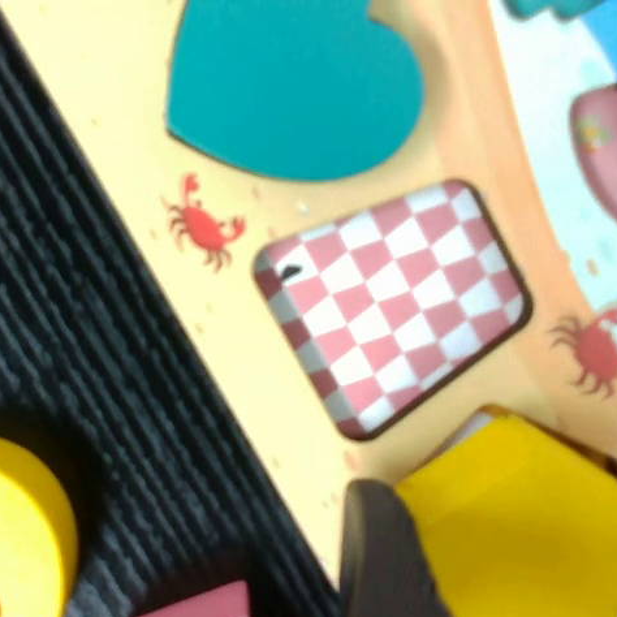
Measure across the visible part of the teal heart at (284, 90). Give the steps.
Actual span ≈ 3.4 cm
Endpoints: (171, 90), (422, 90)
Apparent span = 422 − 171 = 251 px
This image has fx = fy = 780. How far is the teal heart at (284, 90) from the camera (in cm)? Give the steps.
Depth = focal length × actual span ÷ apparent span = 780 × 3.4 ÷ 251 = 10.6 cm
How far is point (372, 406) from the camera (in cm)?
12.3
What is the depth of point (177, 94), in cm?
10.9
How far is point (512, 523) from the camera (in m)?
0.118
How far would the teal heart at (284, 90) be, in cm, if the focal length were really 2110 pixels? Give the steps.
Depth = focal length × actual span ÷ apparent span = 2110 × 3.4 ÷ 251 = 28.6 cm
